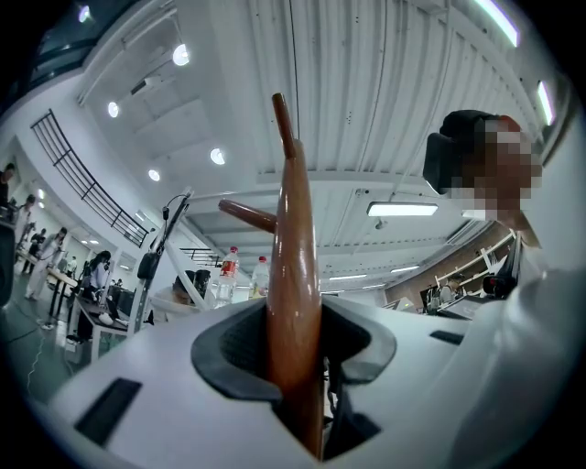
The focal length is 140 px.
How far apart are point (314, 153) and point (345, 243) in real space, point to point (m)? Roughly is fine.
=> around 2.34 m
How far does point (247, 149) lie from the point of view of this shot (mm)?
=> around 1281 mm
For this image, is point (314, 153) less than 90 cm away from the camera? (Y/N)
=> N
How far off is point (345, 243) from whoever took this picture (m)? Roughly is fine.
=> around 3.16 m
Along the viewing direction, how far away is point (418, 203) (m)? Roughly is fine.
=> around 1.52 m
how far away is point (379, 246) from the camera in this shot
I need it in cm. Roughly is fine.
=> around 325 cm
